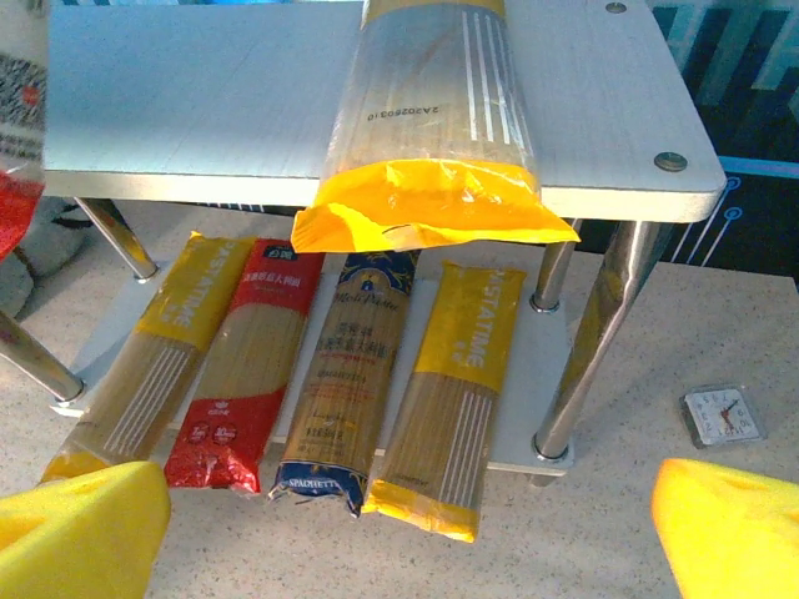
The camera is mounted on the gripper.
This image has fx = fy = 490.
Edge to edge, the small clock spans 7cm.
The distance from the camera to the red pack at (217,452) is 39cm.
Of the small clock and the shelf yellow pack at (428,486), the camera is farther from the small clock.
The span of the red pack at (217,452) from edge to edge is 8cm.
